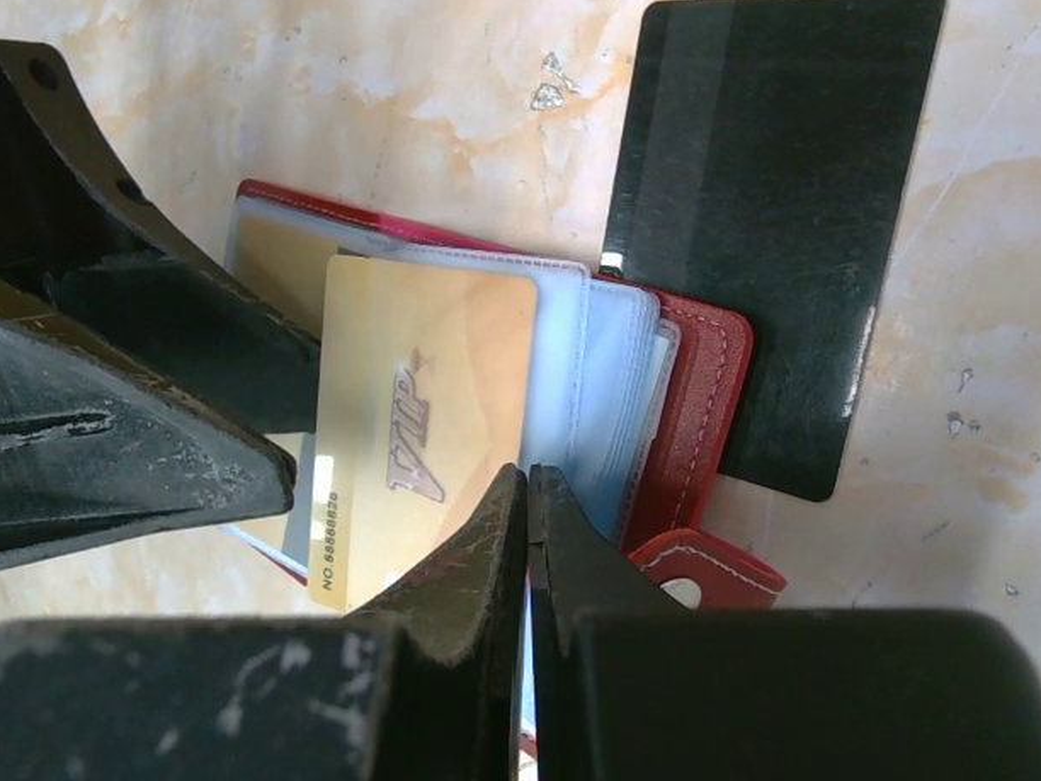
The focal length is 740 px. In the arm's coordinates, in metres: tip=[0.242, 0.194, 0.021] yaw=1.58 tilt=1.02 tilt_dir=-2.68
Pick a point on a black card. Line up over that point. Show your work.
Black card: pixel (779, 79)
Going straight down, the gripper lands at: (563, 473)
Offset right in the image ≈ 0.048 m
Offset up in the image ≈ 0.073 m
Image right, in the arm's axes = (cos(yaw), sin(yaw)) = (cos(1.58), sin(1.58)) = (-0.009, 1.000)
Image up, in the arm's axes = (-sin(yaw), cos(yaw)) = (-1.000, -0.009)
Move = offset right * image right + offset up * image up = 0.048 * (-0.009, 1.000) + 0.073 * (-1.000, -0.009) = (-0.073, 0.047) m
New position = tip + move = (0.242, 0.194) + (-0.073, 0.047) = (0.169, 0.241) m
Distance to move = sqrt((-0.073)^2 + 0.047^2) = 0.087 m
Lined up before moving (within 0.02 m)? 0.087 >= 0.02, so no
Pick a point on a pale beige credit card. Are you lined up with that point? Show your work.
Pale beige credit card: pixel (424, 325)
Going straight down, the gripper lands at: (563, 473)
Offset right in the image ≈ -0.026 m
Offset up in the image ≈ 0.032 m
Image right, in the arm's axes = (cos(yaw), sin(yaw)) = (cos(1.58), sin(1.58)) = (-0.009, 1.000)
Image up, in the arm's axes = (-sin(yaw), cos(yaw)) = (-1.000, -0.009)
Move = offset right * image right + offset up * image up = -0.026 * (-0.009, 1.000) + 0.032 * (-1.000, -0.009) = (-0.032, -0.026) m
New position = tip + move = (0.242, 0.194) + (-0.032, -0.026) = (0.210, 0.168) m
Distance to move = sqrt((-0.032)^2 + (-0.026)^2) = 0.041 m
Lined up (within 0.02 m)? 0.041 >= 0.02, so no
